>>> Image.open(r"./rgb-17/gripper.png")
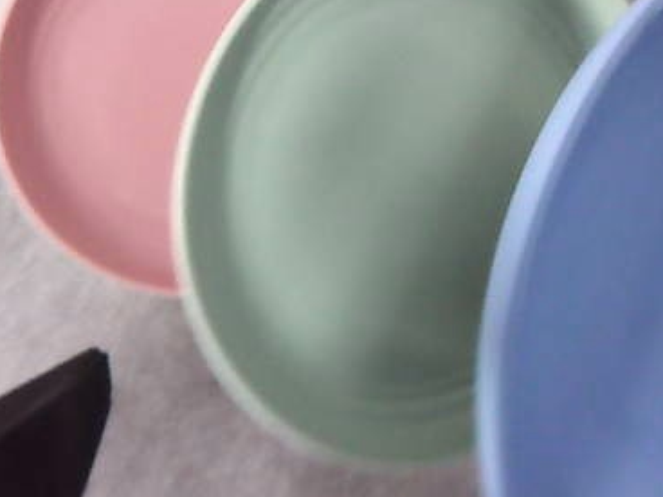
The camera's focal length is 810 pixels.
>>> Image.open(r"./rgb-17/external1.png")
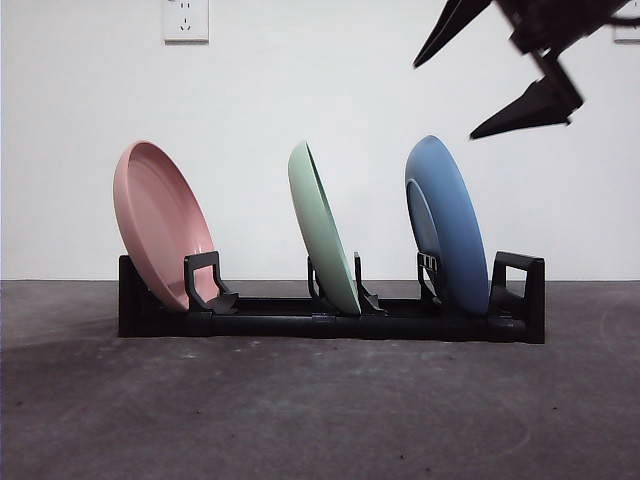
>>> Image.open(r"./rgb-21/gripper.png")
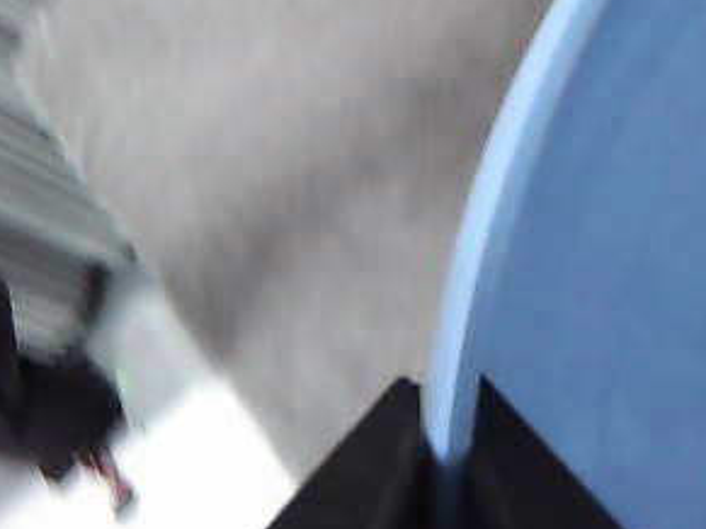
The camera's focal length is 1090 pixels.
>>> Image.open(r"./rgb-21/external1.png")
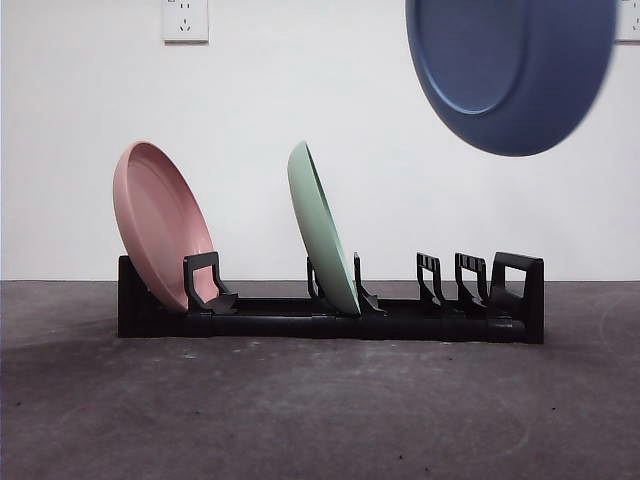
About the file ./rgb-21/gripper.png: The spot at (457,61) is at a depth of 59.1 cm.
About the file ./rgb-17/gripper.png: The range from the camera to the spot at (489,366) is 15.6 cm.
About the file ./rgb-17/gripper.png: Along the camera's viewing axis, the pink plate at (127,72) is 41.2 cm out.
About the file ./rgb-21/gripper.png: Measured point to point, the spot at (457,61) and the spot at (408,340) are 15.9 cm apart.
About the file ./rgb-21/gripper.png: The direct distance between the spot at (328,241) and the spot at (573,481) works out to 50.5 cm.
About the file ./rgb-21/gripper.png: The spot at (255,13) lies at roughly 71.5 cm from the camera.
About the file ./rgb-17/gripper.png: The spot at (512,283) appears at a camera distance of 15.2 cm.
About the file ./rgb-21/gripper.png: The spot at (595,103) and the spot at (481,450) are 4.4 cm apart.
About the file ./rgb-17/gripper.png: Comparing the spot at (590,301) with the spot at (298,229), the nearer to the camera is the spot at (590,301).
